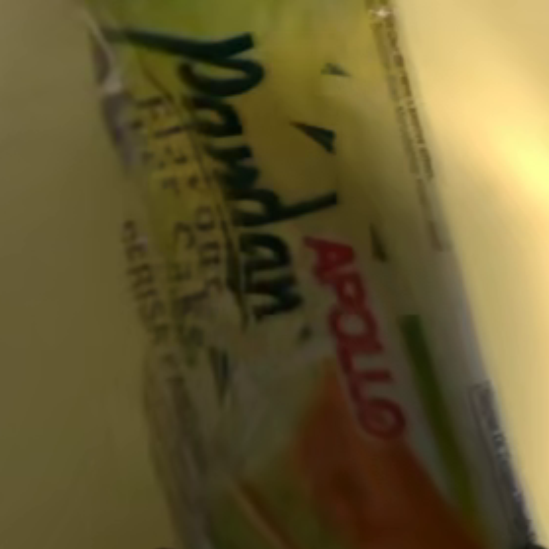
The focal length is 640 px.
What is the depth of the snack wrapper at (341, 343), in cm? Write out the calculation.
Actual size ≈ 5.0 cm
Edges: (146, 393), (465, 312)
Size in the image = √((465 - 146)² + (393 - 312)²) = 329 px
Distance = focal length · actual size / size in the image = 640 · 5.0 / 329 = 9.7 cm
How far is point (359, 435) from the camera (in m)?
0.092
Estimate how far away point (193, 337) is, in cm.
8.8
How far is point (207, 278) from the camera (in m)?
0.088
